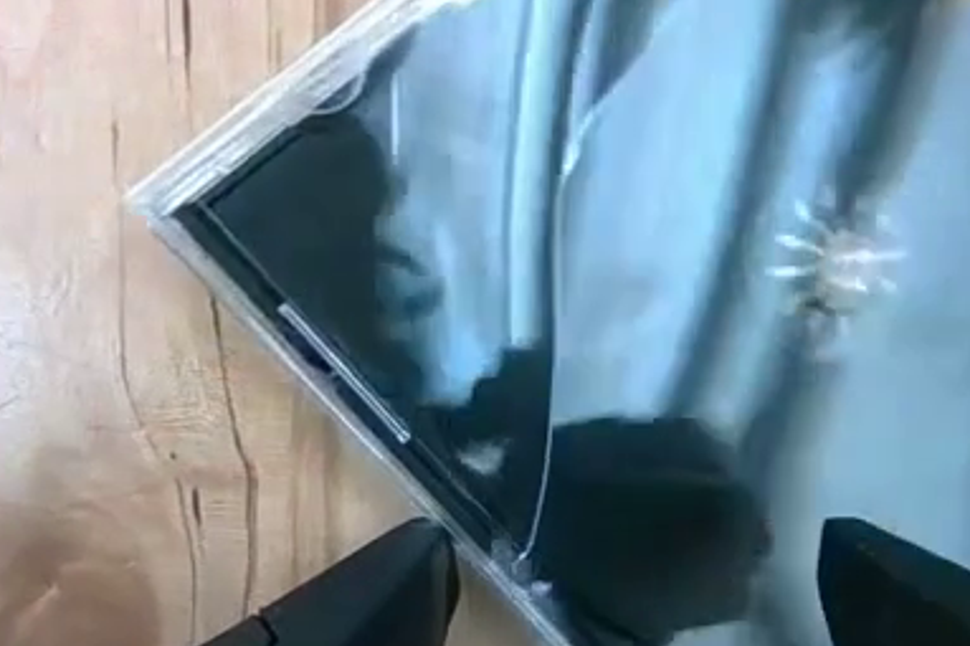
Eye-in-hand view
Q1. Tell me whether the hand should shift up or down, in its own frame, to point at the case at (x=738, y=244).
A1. up

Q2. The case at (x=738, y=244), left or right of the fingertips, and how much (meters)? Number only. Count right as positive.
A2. 0.014

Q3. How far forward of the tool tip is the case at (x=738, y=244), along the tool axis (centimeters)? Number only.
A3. 2.9

